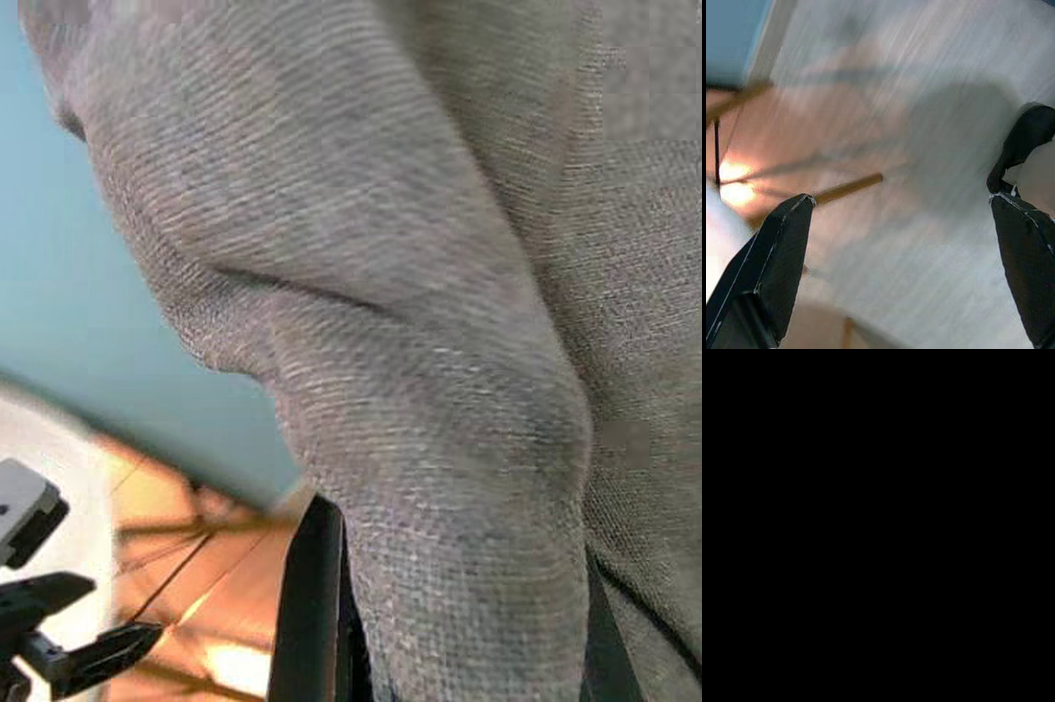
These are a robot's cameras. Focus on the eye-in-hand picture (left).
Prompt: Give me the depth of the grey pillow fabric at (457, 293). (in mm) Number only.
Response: 60

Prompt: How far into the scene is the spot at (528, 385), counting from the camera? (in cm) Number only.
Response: 6.0

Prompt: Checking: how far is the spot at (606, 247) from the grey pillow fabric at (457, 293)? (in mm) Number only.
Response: 36

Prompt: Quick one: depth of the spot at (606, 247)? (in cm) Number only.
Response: 8.3

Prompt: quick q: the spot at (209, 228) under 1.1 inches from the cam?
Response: No.

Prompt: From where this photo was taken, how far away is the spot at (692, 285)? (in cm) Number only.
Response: 8.9

